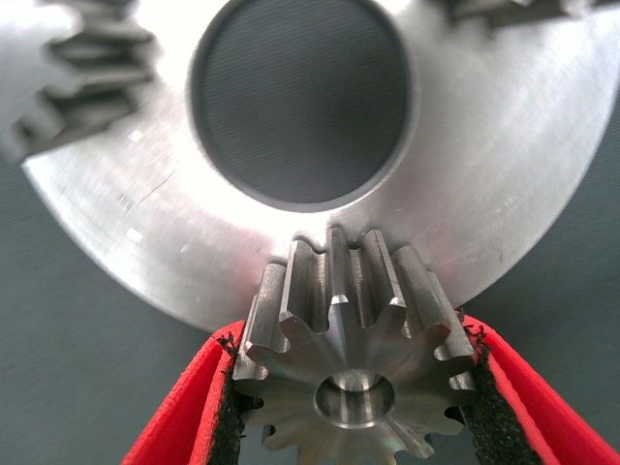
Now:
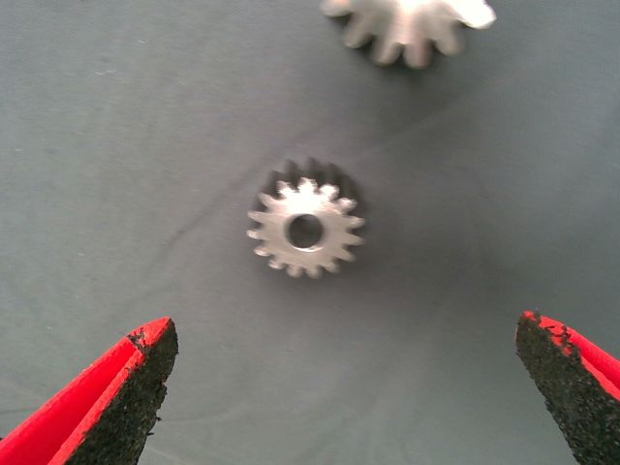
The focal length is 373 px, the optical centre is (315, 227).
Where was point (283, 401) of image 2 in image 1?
out of view
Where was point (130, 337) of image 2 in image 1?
on the gripper
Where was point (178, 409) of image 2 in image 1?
out of view
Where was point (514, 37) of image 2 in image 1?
out of view
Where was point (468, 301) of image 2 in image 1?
out of view
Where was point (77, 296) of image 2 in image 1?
out of view
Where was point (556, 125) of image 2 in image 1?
out of view
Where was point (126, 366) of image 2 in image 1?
on the gripper
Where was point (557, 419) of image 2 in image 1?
on the gripper
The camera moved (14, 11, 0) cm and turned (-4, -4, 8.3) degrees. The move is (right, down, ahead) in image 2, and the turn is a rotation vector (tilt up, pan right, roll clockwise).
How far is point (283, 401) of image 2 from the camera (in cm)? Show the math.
Match in image 1: out of view, so can't triangulate
Estimated depth ≈ 21.5 cm
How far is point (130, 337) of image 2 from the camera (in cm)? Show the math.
Match in image 1: it moves with the camera, so can't triangulate
Estimated depth ≈ 8.3 cm
